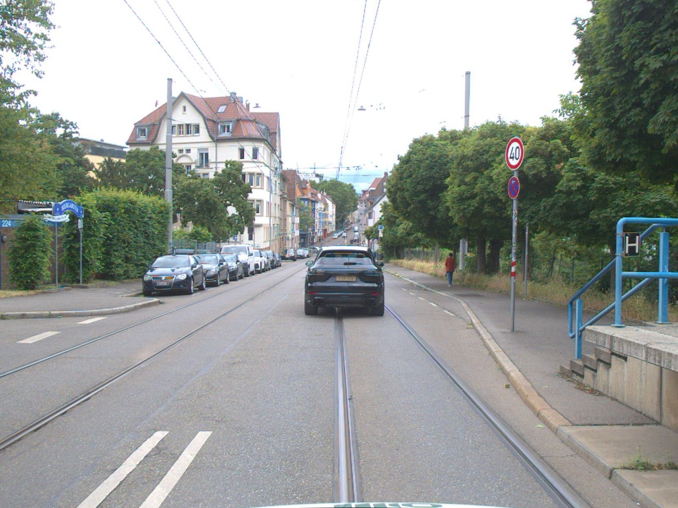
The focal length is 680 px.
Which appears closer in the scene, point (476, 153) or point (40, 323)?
point (40, 323)

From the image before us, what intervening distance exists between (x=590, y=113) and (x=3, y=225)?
2203cm

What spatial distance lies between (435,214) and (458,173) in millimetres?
5406

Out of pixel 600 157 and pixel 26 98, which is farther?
pixel 26 98

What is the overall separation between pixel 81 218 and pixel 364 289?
46.1 feet

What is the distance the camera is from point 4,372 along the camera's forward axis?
903 centimetres

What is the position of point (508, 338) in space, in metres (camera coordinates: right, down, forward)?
(3.05, 1.44, 12.27)

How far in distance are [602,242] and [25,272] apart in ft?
56.9

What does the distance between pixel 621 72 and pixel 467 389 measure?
4966mm

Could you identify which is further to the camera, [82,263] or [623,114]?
[82,263]

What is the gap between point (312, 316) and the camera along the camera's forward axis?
16699 millimetres

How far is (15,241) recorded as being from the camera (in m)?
21.6

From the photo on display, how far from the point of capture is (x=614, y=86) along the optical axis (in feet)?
32.8

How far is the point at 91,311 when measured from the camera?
54.3 feet

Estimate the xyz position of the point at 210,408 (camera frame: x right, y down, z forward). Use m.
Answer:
(-1.31, 1.50, 6.99)

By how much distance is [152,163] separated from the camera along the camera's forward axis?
76174 mm

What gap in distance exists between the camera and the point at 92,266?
2624 cm

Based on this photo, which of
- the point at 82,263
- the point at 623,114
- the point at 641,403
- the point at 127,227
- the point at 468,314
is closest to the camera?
the point at 641,403

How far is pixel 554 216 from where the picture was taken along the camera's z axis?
17553mm

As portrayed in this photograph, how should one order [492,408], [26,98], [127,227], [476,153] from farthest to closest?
1. [127,227]
2. [476,153]
3. [26,98]
4. [492,408]

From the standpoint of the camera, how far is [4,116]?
65.1 ft

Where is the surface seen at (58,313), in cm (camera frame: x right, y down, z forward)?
(-633, 129, 1558)

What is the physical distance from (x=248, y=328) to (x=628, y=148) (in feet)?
26.2
